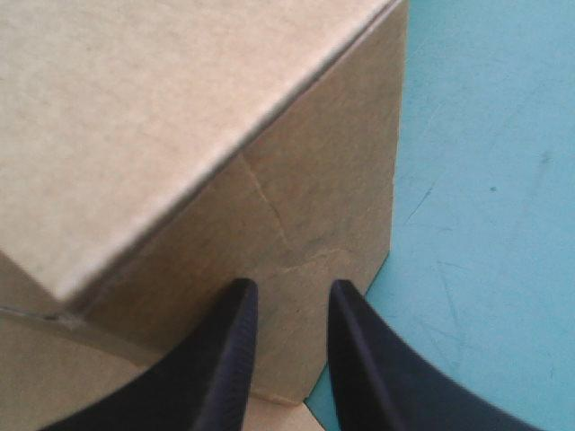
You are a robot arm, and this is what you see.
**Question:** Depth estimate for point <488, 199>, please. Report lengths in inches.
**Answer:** 10.6 inches

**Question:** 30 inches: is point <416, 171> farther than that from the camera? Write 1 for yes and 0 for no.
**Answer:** 0

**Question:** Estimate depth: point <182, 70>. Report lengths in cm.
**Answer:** 9.8 centimeters

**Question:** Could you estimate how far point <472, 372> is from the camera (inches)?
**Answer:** 9.3 inches

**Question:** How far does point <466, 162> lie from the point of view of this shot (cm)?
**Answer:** 28.2 centimeters

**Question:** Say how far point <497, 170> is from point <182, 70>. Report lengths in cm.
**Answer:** 23.6 centimeters

